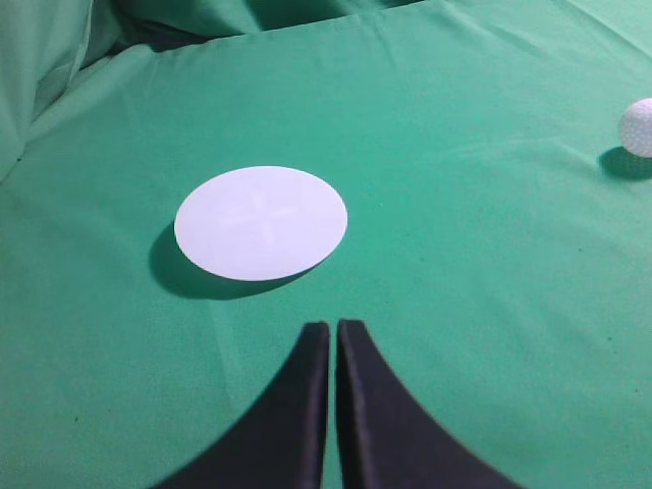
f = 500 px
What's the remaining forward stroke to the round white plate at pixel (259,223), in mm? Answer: ~222 mm
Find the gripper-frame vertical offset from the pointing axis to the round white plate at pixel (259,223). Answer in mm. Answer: down: 49 mm
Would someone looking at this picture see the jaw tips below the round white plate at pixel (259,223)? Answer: yes
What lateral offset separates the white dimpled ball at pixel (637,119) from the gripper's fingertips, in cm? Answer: right: 20.2 cm
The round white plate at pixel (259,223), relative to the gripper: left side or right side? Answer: left
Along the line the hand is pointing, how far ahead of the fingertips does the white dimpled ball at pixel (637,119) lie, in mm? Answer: ~238 mm
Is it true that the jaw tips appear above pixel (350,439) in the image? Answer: yes
